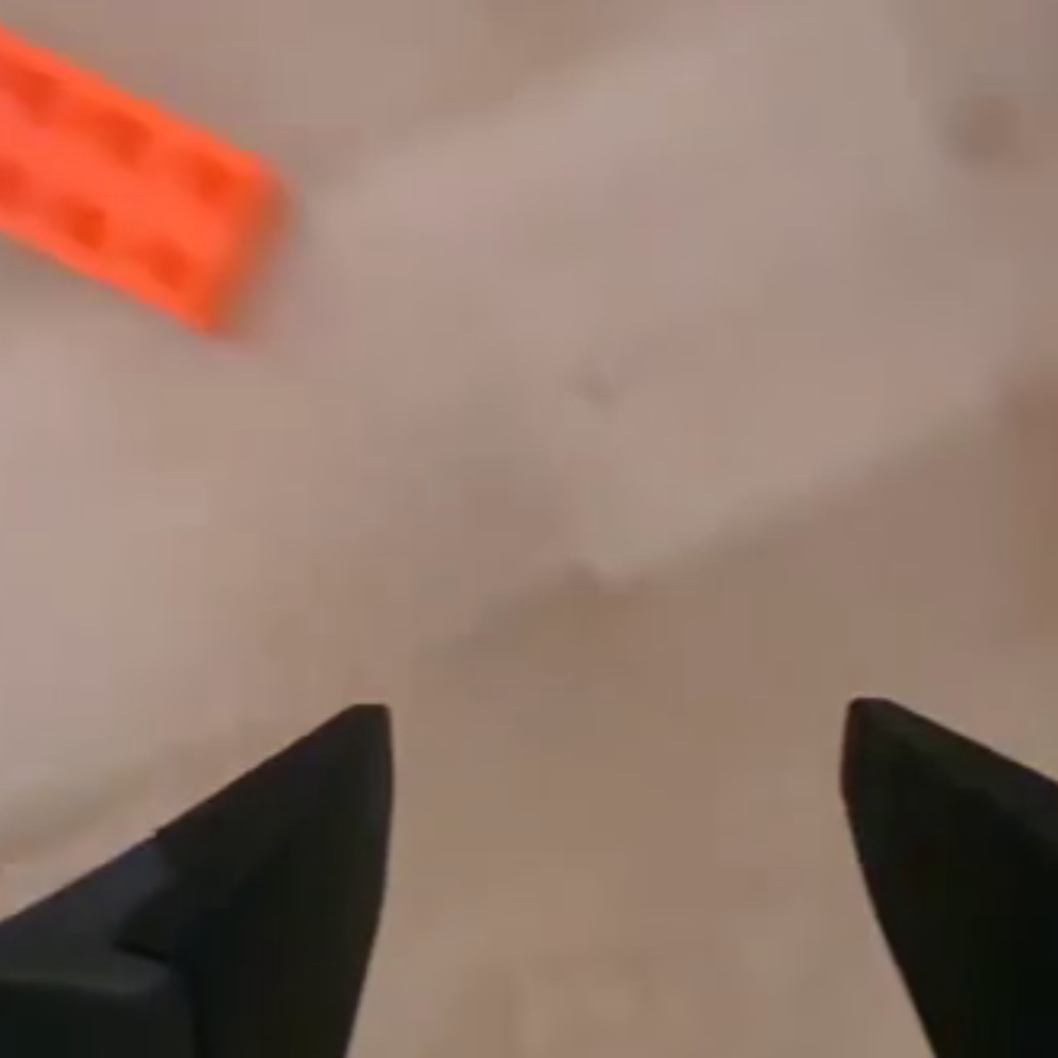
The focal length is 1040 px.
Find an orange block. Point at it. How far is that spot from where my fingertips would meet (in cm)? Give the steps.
Where the fingertips would meet: at (617, 762), depth ≈ 11.0 cm
Orange block: at (71, 157), depth ≈ 17.2 cm
Ahead = object depth - fingertip depth = 17.2 - 11.0 = 6.2 cm
Right of the fingertips ≈ -8.5 cm
Down from the fingertips ≈ -9.0 cm
Distance = √(ahead² + right² + down²) = √(6.2² + (-8.5)² + (-9.0)²) = 13.8 cm
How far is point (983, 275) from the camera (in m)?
0.208
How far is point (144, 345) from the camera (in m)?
0.197
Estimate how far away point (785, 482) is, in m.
0.209
